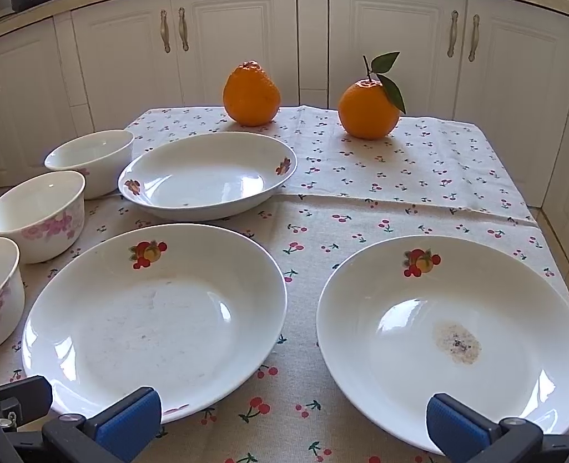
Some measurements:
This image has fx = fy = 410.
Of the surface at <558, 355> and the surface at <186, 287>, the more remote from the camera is the surface at <186, 287>.
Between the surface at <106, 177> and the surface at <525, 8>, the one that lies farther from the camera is the surface at <525, 8>.
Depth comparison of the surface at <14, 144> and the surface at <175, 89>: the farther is the surface at <14, 144>.
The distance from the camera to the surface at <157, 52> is 118.1 cm.
